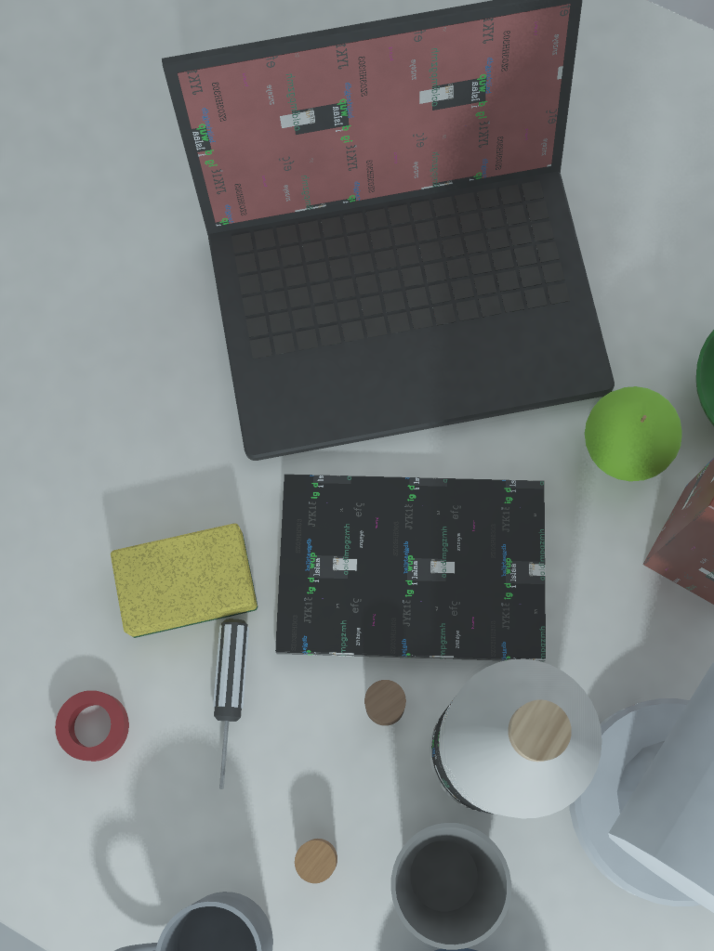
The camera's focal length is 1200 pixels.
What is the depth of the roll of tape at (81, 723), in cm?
88.8
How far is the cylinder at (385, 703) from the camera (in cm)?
85.3
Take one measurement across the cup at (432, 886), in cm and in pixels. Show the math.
True span ≈ 7.8 cm
Edge pixels: (390, 886), (510, 886)
Apparent span = 510 - 390 = 120 px
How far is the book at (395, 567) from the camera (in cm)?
92.3
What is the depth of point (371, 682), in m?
0.91
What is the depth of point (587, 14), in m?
1.06
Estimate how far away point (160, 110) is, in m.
1.04
